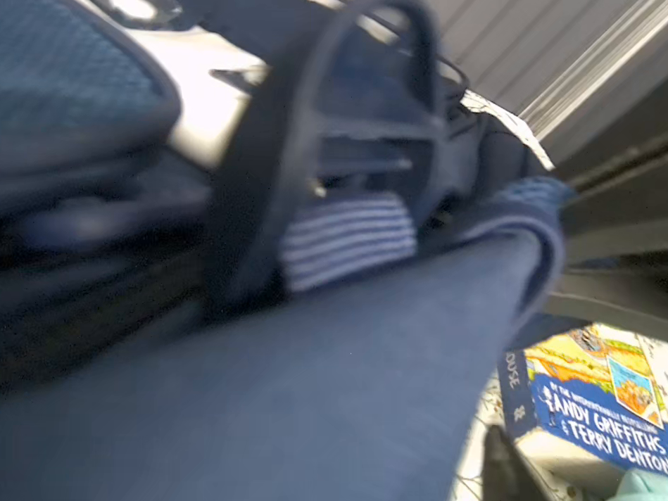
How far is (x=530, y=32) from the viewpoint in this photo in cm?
60.1

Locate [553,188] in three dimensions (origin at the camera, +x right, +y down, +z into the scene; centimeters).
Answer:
(4.7, -1.2, 9.5)

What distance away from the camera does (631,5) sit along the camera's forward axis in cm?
59.5

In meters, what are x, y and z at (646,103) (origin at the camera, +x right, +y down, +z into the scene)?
(0.068, -0.030, 0.094)

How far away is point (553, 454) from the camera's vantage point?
268 millimetres

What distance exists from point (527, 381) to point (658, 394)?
13.8 cm

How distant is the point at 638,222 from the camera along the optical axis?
0.283 feet

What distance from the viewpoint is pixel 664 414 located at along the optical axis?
324mm

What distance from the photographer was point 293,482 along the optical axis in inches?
1.61

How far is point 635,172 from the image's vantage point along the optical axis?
0.089 metres

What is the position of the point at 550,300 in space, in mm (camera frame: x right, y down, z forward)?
(53, 11, 112)

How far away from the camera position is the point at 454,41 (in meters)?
0.589

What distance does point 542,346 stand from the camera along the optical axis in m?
0.300
